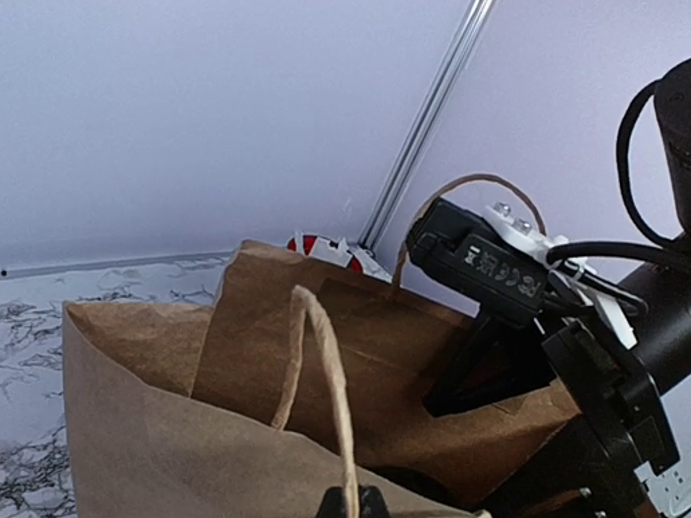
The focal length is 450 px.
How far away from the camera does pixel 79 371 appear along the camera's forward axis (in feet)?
0.52

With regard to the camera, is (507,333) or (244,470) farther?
(507,333)

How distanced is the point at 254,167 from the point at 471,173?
16.76 inches

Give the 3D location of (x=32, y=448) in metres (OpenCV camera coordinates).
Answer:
(-0.309, 0.185, 0.346)

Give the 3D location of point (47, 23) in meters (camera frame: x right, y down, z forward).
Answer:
(-0.348, -0.277, 0.403)

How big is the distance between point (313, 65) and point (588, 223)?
53.6 centimetres

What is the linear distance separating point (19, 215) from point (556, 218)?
86.2 centimetres

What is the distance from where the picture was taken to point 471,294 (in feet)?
0.52

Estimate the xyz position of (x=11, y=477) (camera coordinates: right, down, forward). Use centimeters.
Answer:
(-31.5, 20.2, 31.1)

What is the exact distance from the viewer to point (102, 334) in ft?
0.58

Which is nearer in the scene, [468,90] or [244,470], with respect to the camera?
[244,470]

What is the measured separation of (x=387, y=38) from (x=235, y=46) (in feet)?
0.95

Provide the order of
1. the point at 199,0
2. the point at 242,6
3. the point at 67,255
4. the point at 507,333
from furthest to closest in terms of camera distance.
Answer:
the point at 67,255
the point at 242,6
the point at 199,0
the point at 507,333

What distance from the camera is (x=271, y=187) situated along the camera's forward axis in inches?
31.15

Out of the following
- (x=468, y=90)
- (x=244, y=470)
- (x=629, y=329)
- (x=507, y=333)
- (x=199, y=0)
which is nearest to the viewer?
(x=244, y=470)

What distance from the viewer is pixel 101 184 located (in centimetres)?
57.6

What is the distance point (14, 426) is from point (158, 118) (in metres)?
0.43

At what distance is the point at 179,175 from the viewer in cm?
65.4

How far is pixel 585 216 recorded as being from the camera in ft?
2.34

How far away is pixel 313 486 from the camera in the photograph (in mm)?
125

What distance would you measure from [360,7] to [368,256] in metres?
0.52

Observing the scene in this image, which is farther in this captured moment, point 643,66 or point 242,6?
point 643,66

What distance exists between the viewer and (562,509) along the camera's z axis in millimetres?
146
